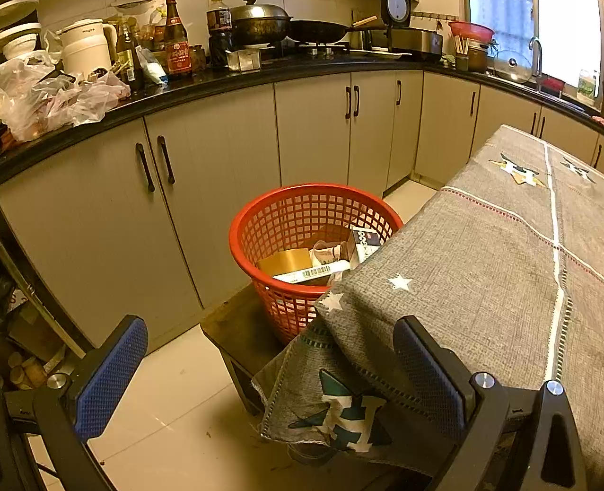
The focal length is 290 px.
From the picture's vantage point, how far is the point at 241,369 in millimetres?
404

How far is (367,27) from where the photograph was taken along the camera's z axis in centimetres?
103.0

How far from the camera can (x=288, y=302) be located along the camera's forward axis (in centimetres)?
30.8

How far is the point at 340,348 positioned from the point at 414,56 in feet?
5.764

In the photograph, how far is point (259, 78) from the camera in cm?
70.2

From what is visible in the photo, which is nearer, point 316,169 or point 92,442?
point 92,442

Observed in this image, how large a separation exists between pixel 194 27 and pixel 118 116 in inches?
30.08

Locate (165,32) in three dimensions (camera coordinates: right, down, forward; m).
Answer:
(-0.384, -0.625, 0.613)

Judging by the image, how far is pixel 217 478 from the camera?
592 mm

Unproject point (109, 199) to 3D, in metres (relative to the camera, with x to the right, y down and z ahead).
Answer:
(-0.446, -0.104, 0.565)

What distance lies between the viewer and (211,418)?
2.431ft

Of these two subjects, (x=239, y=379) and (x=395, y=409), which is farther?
(x=239, y=379)

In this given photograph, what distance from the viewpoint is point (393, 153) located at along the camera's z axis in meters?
1.490

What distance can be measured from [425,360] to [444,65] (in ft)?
5.995

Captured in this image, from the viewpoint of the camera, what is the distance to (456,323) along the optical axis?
0.160 m

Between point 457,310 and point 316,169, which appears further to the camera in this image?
point 316,169

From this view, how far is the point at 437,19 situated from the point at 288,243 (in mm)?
2184

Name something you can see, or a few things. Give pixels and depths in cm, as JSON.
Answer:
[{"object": "tabletop", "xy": [510, 259], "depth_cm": 19.9}, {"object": "small dark-and-white carton", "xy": [365, 242], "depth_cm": 37.1}, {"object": "brown tape roll", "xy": [290, 261], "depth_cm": 37.7}, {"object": "barcode", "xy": [311, 273], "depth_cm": 36.4}]
